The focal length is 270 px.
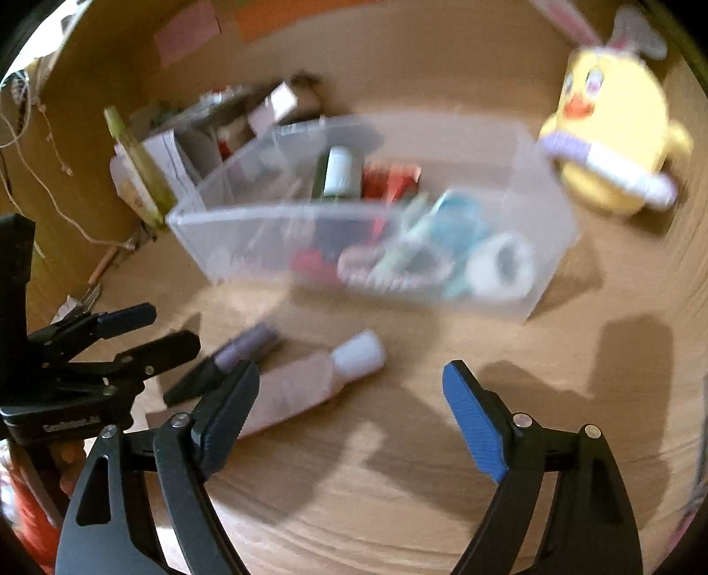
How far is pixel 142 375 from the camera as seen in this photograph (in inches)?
4.21

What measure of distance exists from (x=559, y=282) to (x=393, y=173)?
0.530ft

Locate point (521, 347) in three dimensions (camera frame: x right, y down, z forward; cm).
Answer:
(10.0, 3.1, 13.4)

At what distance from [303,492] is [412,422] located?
0.067 m

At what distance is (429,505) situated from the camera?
3.76 inches

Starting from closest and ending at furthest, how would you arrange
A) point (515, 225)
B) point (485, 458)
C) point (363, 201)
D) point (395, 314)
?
point (485, 458) → point (515, 225) → point (395, 314) → point (363, 201)

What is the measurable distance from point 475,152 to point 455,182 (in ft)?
0.130

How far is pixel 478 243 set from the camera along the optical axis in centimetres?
11.1

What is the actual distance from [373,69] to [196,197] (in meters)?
0.265

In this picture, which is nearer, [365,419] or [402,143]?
[365,419]

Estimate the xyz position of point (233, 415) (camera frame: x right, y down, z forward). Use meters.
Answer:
(-0.039, 0.040, 0.079)

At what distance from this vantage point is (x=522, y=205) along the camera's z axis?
0.566 feet

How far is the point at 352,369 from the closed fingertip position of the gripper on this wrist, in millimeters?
2

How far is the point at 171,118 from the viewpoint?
33.2 cm

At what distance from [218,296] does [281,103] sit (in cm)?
23.4

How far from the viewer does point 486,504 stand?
0.288 feet

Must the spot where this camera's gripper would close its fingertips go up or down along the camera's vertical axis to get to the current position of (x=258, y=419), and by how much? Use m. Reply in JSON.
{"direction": "down", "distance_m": 0.024}

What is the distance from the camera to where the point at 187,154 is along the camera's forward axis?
0.826 feet

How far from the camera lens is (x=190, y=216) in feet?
0.531

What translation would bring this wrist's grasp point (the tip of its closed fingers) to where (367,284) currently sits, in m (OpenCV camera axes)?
(0.010, -0.042, 0.037)

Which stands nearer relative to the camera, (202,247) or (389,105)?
(202,247)

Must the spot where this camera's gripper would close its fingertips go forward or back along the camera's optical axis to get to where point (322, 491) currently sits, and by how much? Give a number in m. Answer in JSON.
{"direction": "back", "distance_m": 0.019}

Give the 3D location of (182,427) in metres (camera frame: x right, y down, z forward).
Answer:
(-0.049, 0.039, 0.063)

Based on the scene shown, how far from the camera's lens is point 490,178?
0.221 metres

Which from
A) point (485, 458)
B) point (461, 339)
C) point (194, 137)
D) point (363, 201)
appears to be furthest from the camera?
point (194, 137)

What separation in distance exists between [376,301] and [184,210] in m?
0.163

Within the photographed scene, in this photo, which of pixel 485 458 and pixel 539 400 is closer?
pixel 485 458
